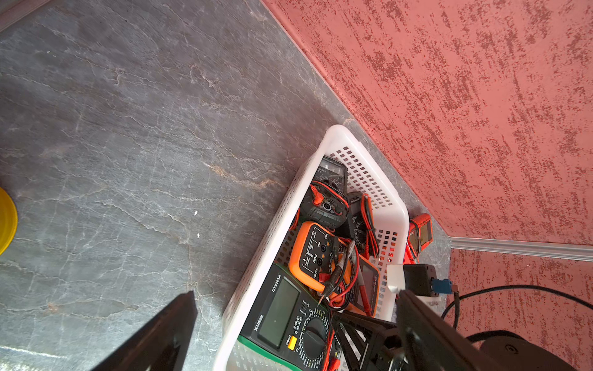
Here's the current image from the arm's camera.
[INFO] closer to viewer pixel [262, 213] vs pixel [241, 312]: pixel [241, 312]
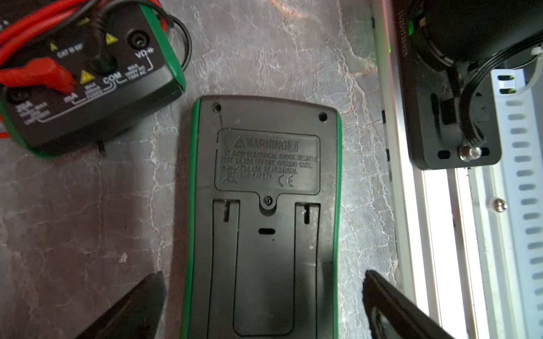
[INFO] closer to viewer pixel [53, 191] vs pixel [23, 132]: pixel [23, 132]
